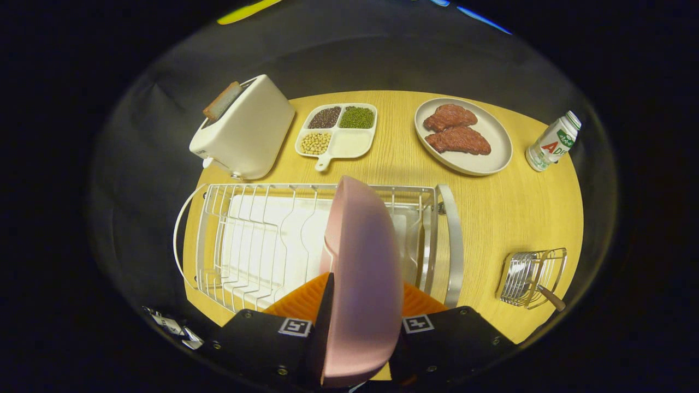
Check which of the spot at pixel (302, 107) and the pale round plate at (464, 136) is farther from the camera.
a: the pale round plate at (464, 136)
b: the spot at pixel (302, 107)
b
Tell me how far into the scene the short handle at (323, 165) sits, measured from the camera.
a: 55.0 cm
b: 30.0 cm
b
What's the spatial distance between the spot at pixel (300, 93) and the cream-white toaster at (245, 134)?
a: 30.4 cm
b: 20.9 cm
a
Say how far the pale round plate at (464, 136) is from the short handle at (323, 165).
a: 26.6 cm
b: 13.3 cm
a
